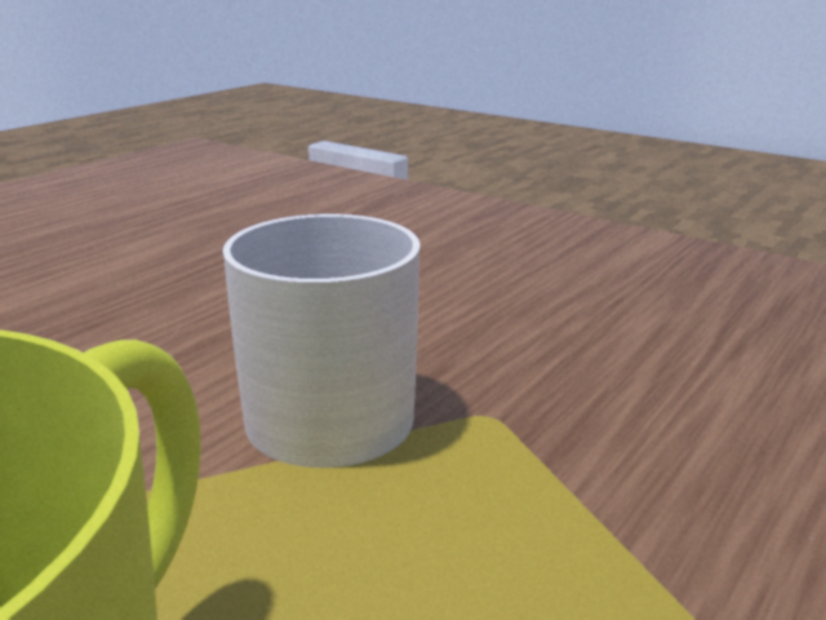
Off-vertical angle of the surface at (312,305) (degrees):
0 degrees
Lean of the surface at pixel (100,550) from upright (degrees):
2 degrees
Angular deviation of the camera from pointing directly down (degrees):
66 degrees
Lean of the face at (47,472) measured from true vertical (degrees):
3 degrees
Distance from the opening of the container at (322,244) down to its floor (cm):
6 centimetres
